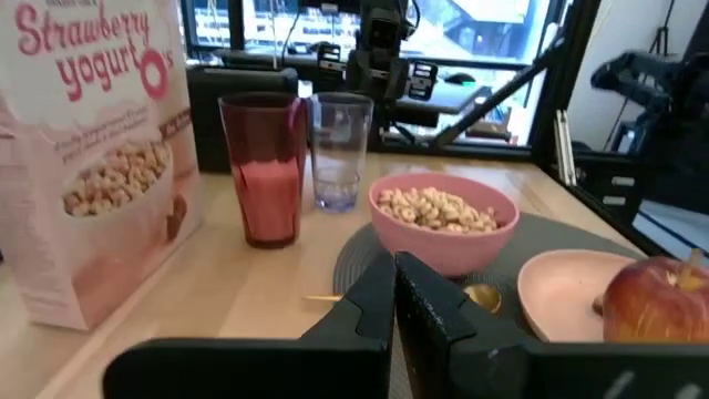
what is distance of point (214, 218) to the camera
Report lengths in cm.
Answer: 45.5
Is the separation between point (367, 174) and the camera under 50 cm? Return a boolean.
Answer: false
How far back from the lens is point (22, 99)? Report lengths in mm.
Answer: 208
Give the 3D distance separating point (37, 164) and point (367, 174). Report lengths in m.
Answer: 0.465
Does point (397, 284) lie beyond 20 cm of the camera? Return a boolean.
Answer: false
